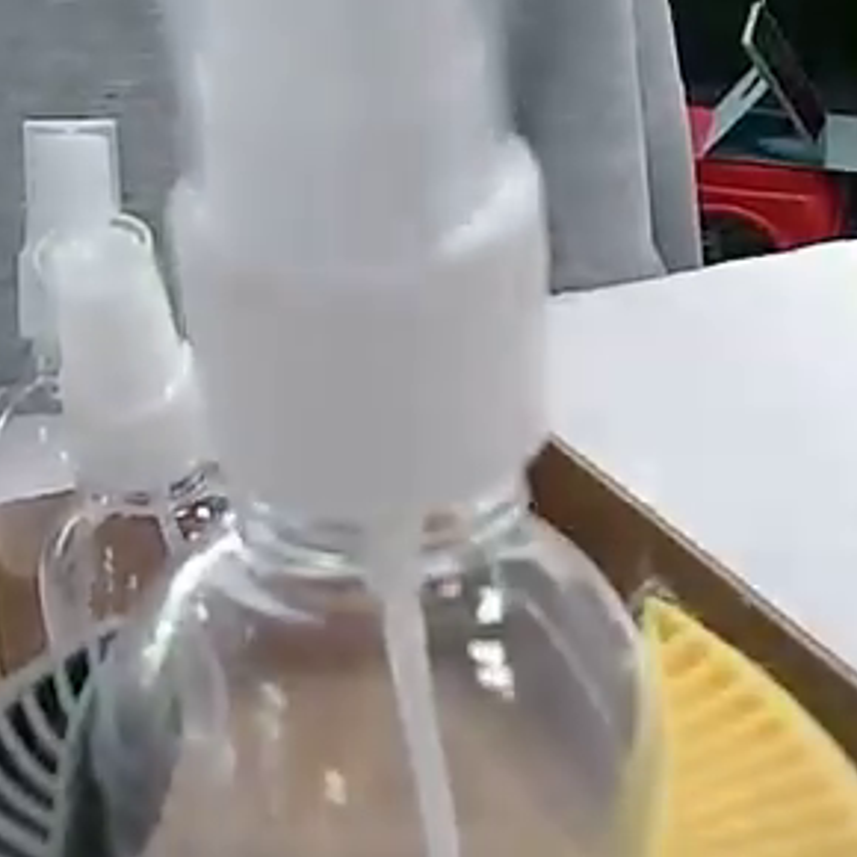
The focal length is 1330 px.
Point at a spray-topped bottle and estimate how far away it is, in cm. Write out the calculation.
Position in the image: (72, 184)
Endpoints: (15, 592), (78, 121)
Apparent span = sqrt((78 - 15)^2 + (592 - 121)^2) = 475 px
Physical span: about 9.9 cm
Distance from the camera = focal length * physical span / apparent span = 1330 * 9.9 / 475 = 27.7 cm
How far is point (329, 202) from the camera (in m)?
0.083
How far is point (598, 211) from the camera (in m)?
0.588
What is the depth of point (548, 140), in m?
0.576
